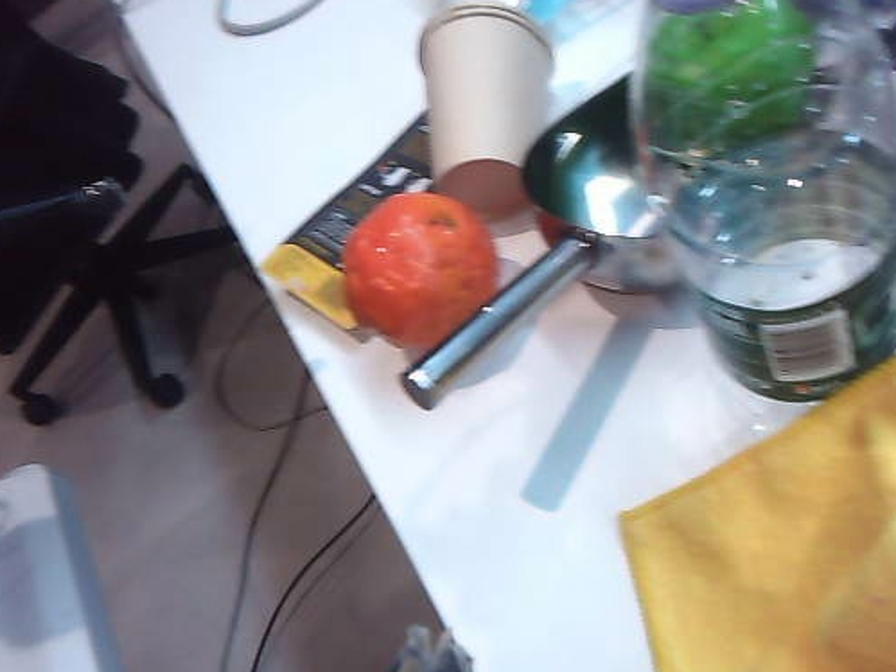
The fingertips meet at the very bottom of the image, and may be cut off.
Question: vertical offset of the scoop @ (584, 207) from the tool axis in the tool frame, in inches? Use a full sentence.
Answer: In the gripper's frame, the vertical correction needed to align with the scoop @ (584, 207) is 2.6 inches down.

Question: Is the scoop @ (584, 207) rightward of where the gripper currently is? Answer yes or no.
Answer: Yes

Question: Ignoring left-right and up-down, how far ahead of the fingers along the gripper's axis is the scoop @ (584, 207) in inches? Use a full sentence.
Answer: Only counting the approach direction, the scoop @ (584, 207) is forward of the fingertip plane by 12.1 inches.

